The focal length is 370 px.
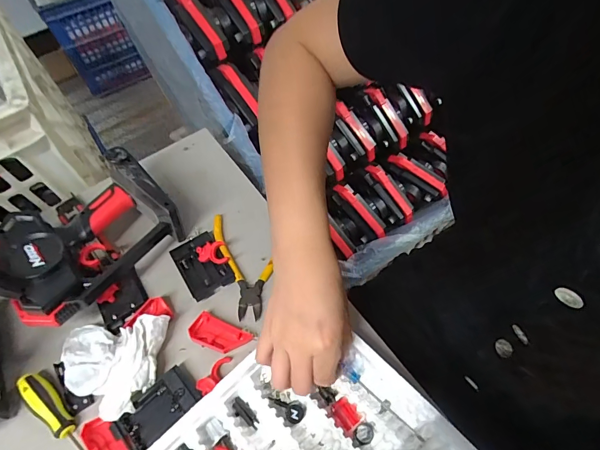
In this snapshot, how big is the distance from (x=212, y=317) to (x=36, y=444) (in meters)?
0.210

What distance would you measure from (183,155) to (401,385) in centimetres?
44.4

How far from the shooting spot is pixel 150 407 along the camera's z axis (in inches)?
14.68

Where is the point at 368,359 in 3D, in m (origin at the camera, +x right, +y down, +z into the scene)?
(0.065, 0.129, 0.351)

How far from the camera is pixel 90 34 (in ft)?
5.358

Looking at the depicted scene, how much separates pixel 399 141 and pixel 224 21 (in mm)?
402

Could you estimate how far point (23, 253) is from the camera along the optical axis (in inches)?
14.92

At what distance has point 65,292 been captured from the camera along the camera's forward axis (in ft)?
1.239

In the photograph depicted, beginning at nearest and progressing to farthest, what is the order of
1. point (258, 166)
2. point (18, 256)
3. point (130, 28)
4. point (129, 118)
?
point (18, 256) < point (258, 166) < point (130, 28) < point (129, 118)

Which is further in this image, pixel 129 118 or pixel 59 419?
pixel 129 118

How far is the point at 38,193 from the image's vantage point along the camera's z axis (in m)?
0.523

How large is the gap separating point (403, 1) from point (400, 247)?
0.451m

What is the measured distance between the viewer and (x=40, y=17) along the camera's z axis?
5.208 feet

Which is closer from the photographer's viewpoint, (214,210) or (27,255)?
(27,255)

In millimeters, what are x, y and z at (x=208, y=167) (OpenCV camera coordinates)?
(-139, -87, 557)

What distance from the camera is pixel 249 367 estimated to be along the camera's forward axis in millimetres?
354

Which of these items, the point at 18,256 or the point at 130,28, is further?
the point at 130,28

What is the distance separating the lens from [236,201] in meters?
0.513

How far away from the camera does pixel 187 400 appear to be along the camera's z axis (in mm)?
368

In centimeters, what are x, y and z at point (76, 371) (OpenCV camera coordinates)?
(-23.7, 15.6, 38.8)

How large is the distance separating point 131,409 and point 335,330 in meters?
0.227

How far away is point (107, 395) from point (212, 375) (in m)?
0.104

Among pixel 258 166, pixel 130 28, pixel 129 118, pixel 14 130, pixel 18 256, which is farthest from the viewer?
pixel 129 118
